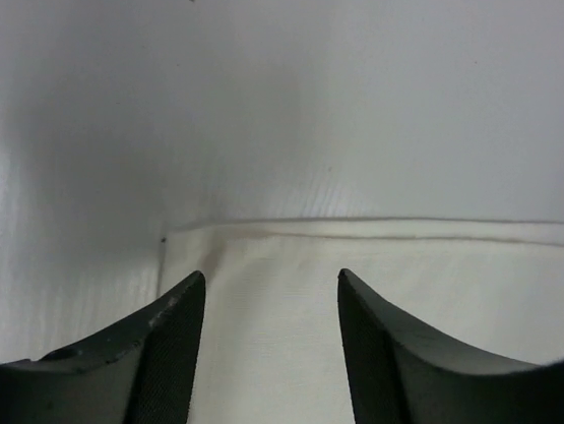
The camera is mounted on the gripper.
the spot at (129, 271)/the spot at (298, 341) farther from lens	The spot at (298, 341)
the spot at (16, 258)/the spot at (560, 217) farther from lens	The spot at (560, 217)
the spot at (363, 278)/the spot at (101, 49) farther from lens	The spot at (363, 278)
camera depth of the spot at (429, 46)	19.2 cm
distance from the spot at (16, 258) to the spot at (101, 49)	7.5 cm
the spot at (363, 278) to the spot at (429, 46) straight line	12.0 cm
Euclidean distance the spot at (560, 217) to the spot at (129, 271)	31.5 cm
